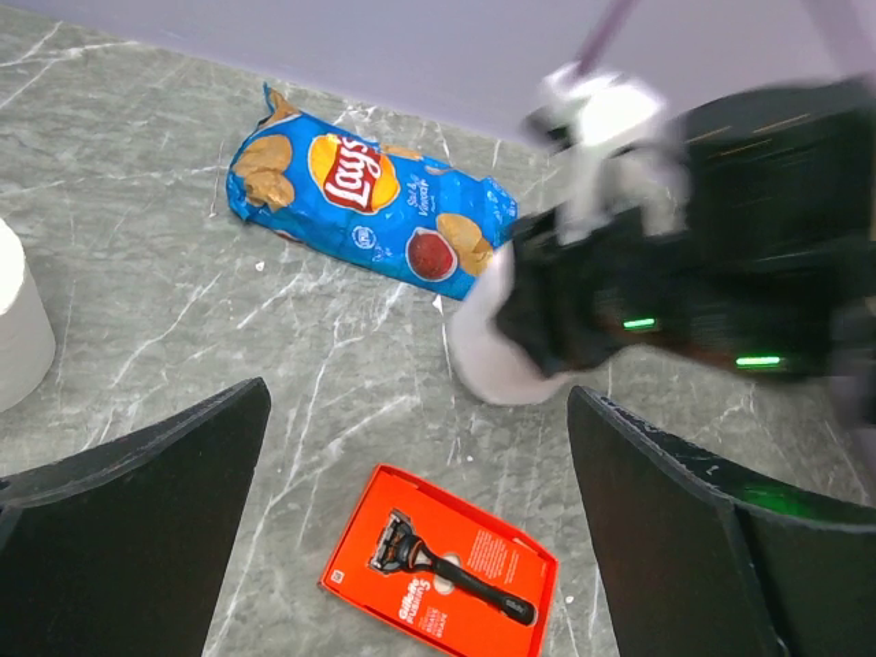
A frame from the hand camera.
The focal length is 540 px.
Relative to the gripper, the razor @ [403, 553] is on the left.
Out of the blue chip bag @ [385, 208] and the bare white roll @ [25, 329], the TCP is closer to the bare white roll.
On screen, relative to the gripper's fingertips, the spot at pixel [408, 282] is higher.
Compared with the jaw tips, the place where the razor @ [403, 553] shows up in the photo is lower.
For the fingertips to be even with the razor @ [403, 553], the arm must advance 4.4 cm.
